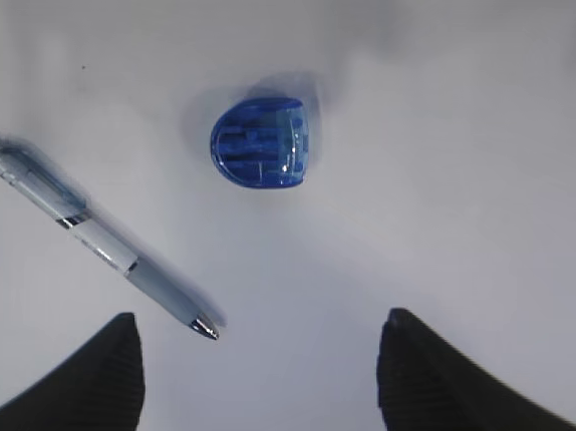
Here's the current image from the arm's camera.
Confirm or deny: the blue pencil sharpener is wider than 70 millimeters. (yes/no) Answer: No.
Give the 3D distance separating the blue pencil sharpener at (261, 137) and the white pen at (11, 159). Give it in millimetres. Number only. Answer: 117
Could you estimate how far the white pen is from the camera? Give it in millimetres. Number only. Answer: 226
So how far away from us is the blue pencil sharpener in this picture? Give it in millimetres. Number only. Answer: 201
